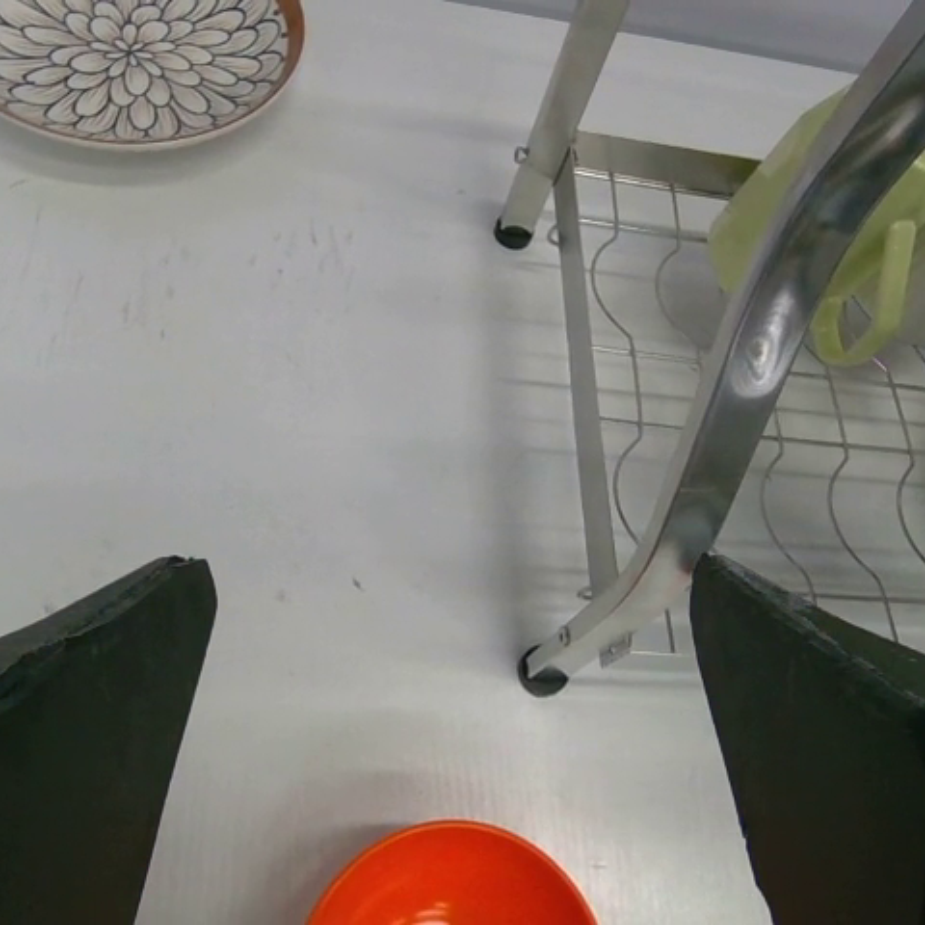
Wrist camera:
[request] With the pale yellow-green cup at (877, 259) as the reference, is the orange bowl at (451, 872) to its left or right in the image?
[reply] left
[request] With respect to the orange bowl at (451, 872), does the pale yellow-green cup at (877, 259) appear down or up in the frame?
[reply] up
